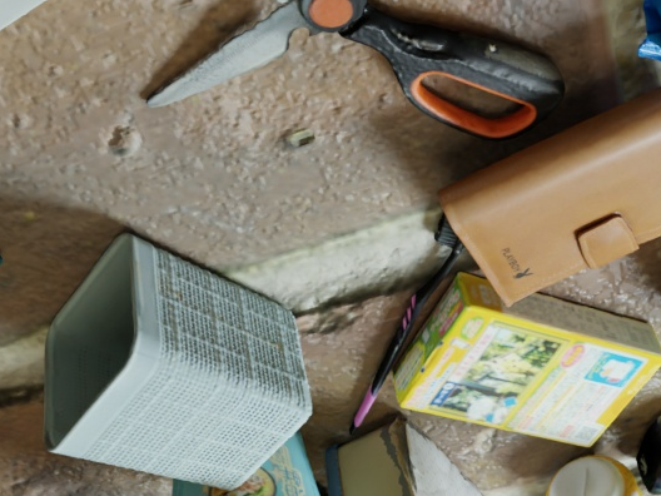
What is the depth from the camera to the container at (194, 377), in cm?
59.9
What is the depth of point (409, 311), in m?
0.65
